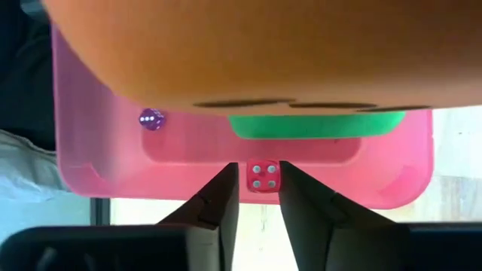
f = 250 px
Question: Give the horizontal offset in the image from the fingertips to the tiny pink cube.
Answer: left by 0.1 cm

Question: What vertical correction in the tool frame aligns the tool tip with the tiny pink cube?
Answer: up by 0.4 cm

